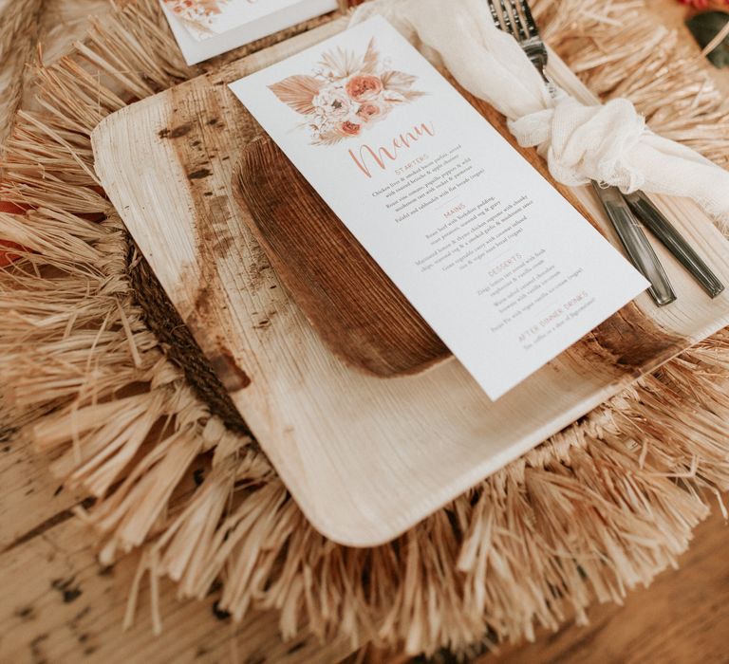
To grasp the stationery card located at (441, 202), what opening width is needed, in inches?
3.4 inches.

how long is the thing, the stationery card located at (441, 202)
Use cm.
19.7 centimeters.

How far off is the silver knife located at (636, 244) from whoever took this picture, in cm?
39.8 centimeters.

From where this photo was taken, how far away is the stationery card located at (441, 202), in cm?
38.2 centimeters.

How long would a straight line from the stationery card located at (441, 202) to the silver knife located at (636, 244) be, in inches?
4.1 inches.

